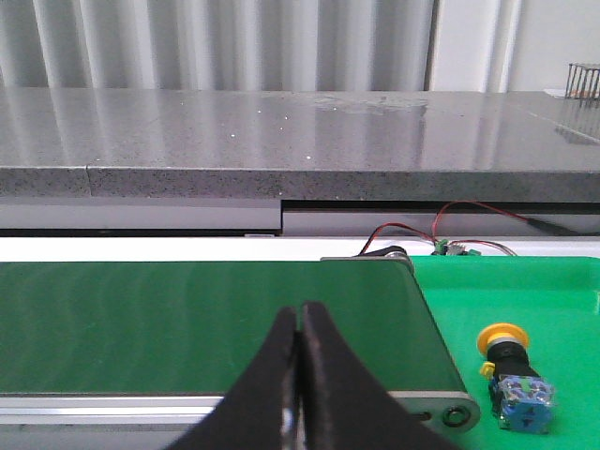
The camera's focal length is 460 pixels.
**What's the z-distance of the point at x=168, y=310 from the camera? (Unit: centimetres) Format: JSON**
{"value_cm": 33.1}

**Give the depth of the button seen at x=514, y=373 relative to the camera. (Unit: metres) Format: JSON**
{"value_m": 0.330}

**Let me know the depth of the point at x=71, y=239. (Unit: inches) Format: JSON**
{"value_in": 23.1}

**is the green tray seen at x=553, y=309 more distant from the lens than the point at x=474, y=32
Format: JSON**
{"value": false}

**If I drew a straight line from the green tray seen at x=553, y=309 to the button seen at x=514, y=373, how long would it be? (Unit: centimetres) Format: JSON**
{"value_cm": 14.8}

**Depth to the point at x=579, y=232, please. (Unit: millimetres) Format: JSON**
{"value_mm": 600}

